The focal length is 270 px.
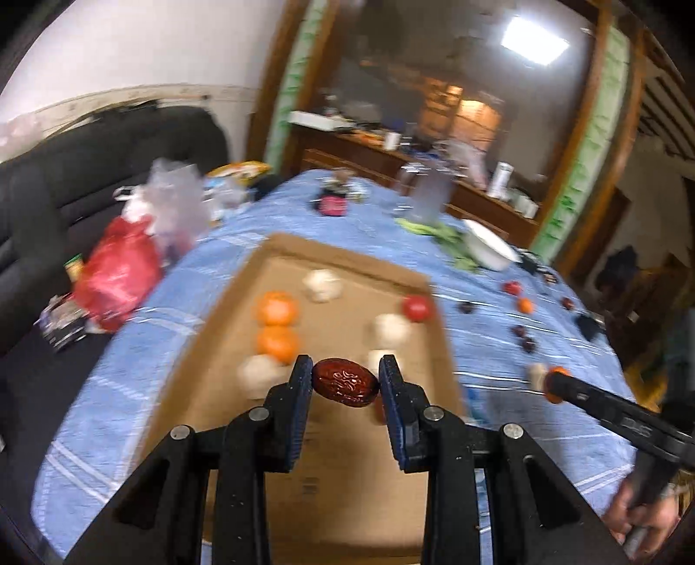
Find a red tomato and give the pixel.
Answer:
[416,307]

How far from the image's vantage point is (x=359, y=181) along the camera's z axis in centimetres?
68.1

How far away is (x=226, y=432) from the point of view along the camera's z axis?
0.065 meters

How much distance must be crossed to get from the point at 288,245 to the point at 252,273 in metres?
0.064

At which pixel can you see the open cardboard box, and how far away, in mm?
(339,261), 317 mm

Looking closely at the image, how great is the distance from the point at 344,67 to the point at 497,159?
0.910 metres

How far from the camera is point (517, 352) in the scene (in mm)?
321

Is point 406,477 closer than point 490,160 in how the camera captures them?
Yes

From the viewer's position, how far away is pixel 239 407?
0.169 metres

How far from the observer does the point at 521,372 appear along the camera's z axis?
288 millimetres

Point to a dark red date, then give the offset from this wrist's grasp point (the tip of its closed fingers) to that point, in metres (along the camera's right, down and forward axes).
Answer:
(345, 388), offset (0.000, 0.006, -0.022)

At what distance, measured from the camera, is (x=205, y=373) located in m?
0.179

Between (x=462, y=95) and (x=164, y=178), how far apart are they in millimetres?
1236

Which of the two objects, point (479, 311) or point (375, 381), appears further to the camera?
point (479, 311)

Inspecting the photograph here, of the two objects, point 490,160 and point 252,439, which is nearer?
point 252,439

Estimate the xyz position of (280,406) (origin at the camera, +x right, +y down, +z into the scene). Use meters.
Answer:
(-0.022, 0.038, 0.082)

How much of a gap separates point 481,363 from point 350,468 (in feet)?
0.671

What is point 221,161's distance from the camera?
1.059 meters

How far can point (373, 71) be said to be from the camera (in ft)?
3.249

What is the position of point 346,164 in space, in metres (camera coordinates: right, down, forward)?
(0.000, -0.567, 1.091)
